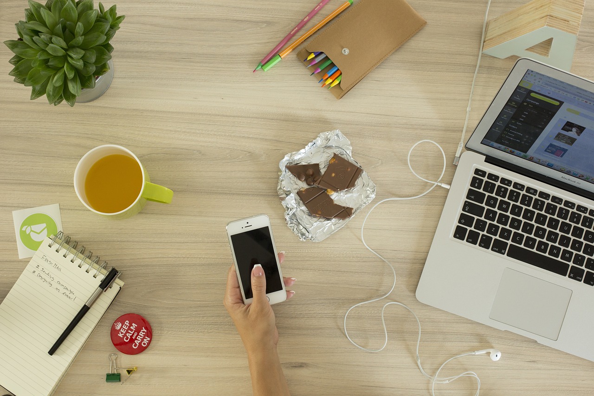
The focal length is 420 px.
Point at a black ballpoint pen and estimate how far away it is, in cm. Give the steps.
Location: (85, 308)
Edges: (49, 354), (116, 269)
Span in pixels = √((116 − 49)² + (354 − 269)²) = 108 px
Real span ≈ 14.8 cm
Distance from the camera = focal length × real span / span in pixels = 420 × 14.8 / 108 = 57.6 cm
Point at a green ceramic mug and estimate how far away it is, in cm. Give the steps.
Location: (142, 186)
Edges: (76, 165), (169, 203)
Span in pixels = √((169 − 76)² + (203 − 165)²) = 100 px
Real span ≈ 12.9 cm
Distance from the camera = focal length × real span / span in pixels = 420 × 12.9 / 100 = 54.2 cm
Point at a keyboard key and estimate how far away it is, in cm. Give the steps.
Location: (538, 260)
Edges: (508, 249), (568, 270)
Span in pixels = √((568 − 508)² + (270 − 249)²) = 64 px
Real span ≈ 9.2 cm
Distance from the camera = focal length × real span / span in pixels = 420 × 9.2 / 64 = 60.4 cm
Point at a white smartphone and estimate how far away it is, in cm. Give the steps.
Location: (255, 252)
Edges: (245, 219), (271, 302)
Span in pixels = √((271 − 245)² + (302 − 219)²) = 87 px
Real span ≈ 12.0 cm
Distance from the camera = focal length × real span / span in pixels = 420 × 12.0 / 87 = 57.9 cm
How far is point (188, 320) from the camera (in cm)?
59.9
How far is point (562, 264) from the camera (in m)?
0.608
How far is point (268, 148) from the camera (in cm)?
63.2
